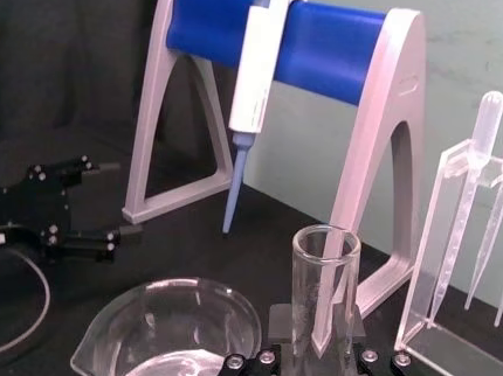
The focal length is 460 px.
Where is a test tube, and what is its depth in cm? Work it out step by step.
Position in the image: (322, 369)
Endpoints: (292, 318), (353, 319)
Apparent size = sqrt((353 - 292)**2 + (319 - 318)**2) = 61 px
True size ~ 1.8 cm
Depth = focal length * true size / apparent size = 460 * 1.8 / 61 = 13.6 cm
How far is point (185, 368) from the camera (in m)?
0.31
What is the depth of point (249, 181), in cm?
114.3
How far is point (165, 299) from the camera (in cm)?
28.9
